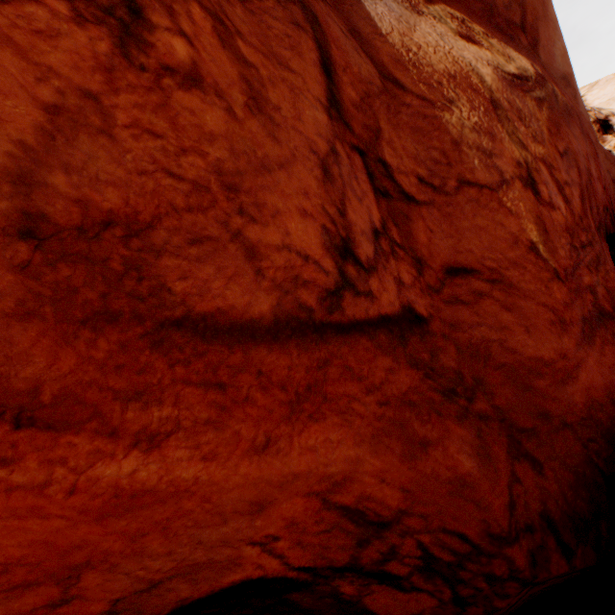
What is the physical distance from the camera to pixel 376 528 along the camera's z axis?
2484 mm

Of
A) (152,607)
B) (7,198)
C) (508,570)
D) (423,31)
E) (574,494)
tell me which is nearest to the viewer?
(7,198)

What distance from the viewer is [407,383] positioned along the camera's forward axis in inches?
98.3

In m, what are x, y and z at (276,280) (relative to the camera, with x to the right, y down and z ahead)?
(-0.17, -0.15, 1.64)

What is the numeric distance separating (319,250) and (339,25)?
2462mm

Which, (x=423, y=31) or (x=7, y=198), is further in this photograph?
(x=423, y=31)

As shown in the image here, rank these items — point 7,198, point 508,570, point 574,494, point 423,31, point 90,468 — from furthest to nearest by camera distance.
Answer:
point 423,31
point 574,494
point 508,570
point 90,468
point 7,198

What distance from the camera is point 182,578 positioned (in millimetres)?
2084

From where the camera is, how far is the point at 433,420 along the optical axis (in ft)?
8.26

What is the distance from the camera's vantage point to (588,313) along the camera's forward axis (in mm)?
3469

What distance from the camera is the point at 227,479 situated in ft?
5.75

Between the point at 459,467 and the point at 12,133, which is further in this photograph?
the point at 459,467

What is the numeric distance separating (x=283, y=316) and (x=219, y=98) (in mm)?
1140

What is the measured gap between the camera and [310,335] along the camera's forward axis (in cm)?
188

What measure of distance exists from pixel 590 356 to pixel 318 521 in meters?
3.27

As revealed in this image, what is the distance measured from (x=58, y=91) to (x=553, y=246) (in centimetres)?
438

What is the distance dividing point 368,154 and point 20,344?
2664 millimetres

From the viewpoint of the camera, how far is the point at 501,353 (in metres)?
2.97

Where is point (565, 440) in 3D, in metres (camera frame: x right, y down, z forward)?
(2.62, 1.35, 3.12)

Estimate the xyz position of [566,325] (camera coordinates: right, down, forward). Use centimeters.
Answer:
(269, 18, 319)

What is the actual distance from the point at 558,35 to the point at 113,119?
926 cm

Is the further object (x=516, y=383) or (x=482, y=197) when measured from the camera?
(x=482, y=197)

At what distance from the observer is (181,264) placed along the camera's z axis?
138 centimetres
